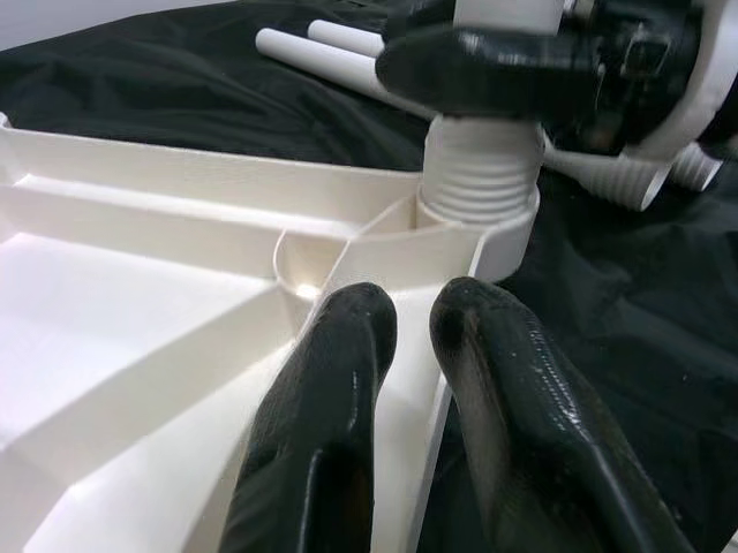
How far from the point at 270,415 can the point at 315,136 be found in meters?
0.316

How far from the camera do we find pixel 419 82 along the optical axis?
151mm

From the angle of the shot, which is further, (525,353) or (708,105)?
(708,105)

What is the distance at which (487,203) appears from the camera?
181mm

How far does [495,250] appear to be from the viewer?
0.189 m

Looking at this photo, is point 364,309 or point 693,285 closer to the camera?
point 364,309

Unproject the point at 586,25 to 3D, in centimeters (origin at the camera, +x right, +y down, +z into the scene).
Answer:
(6.5, -7.5, 13.9)

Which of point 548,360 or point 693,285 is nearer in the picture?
point 548,360

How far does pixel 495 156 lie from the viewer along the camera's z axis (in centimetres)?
16.7

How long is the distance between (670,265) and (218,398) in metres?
0.224

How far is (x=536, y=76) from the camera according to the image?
0.452 ft

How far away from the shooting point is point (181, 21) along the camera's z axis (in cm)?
48.3

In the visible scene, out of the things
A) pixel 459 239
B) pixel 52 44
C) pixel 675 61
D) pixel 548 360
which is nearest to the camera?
pixel 548 360

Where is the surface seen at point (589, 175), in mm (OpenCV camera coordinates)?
(123, -56, 262)

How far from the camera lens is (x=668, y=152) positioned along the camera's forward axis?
5.95 inches

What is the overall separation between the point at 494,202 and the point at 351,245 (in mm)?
59

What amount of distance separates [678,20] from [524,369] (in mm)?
128

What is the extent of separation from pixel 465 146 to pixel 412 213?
0.157 feet

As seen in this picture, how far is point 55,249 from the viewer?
270 mm

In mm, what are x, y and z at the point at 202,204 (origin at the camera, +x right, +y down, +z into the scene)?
(-90, -38, 249)

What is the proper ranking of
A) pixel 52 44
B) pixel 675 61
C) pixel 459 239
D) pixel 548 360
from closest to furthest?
pixel 548 360 → pixel 675 61 → pixel 459 239 → pixel 52 44

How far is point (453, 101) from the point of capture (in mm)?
152

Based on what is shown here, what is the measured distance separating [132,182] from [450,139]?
0.610 ft
